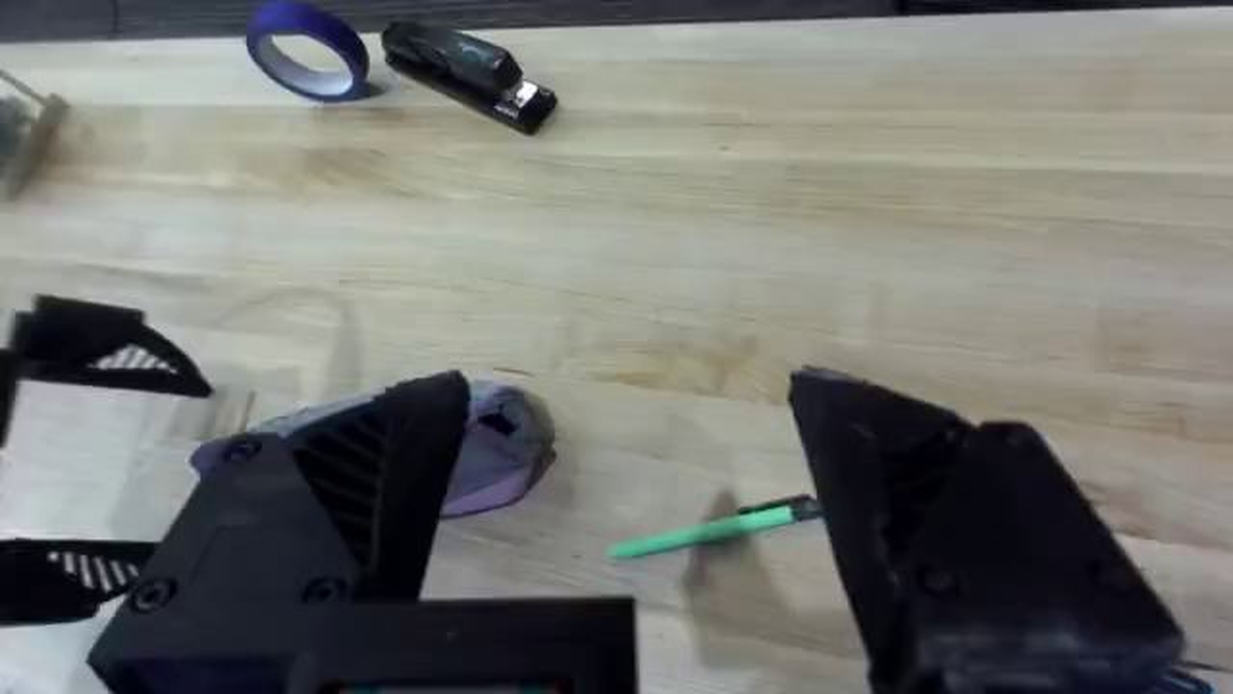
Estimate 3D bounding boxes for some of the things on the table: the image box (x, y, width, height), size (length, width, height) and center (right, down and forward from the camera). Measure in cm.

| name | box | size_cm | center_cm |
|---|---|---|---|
| black stapler | [381, 21, 176, 114] | [17.4, 3.9, 5.9] | [-13.3, -23.2, 58.7] |

